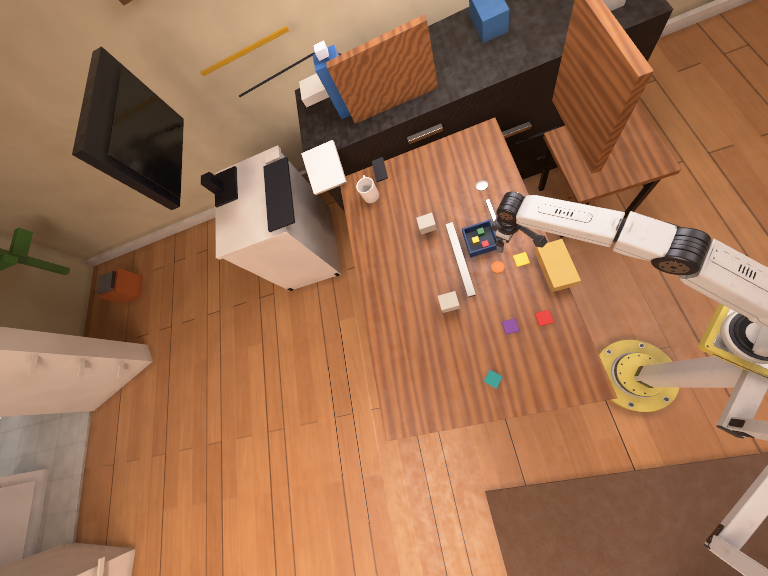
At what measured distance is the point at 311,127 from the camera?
67.21 inches

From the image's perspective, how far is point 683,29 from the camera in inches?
83.50

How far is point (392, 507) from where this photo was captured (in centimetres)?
182.4

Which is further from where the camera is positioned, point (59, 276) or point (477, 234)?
point (59, 276)

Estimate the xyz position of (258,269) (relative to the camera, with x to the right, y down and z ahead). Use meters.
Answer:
(-0.819, -0.121, 2.056)

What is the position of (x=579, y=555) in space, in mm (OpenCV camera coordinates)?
(937, 1283, 1510)

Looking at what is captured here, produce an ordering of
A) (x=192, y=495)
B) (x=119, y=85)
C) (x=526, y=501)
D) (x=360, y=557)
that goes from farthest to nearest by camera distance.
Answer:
1. (x=192, y=495)
2. (x=360, y=557)
3. (x=526, y=501)
4. (x=119, y=85)

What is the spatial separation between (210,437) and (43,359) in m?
1.172

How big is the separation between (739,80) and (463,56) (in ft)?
6.006

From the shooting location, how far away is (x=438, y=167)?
1.469 m

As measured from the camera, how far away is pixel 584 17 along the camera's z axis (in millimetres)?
1075

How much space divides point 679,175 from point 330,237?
2.236 metres

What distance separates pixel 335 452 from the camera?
6.599ft

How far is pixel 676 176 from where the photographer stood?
187.4cm

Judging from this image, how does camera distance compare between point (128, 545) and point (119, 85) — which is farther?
point (128, 545)

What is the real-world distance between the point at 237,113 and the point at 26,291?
2.521m

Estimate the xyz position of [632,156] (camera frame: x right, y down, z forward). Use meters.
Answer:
(1.192, -0.631, 1.511)

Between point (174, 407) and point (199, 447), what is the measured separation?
41.2 cm

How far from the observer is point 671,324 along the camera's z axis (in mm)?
1675

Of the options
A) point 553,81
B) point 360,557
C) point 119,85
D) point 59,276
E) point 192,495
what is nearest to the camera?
point 119,85

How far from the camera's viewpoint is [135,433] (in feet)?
8.297

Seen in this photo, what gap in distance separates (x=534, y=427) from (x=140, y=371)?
3067 mm

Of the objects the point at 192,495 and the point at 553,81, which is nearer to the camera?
the point at 553,81
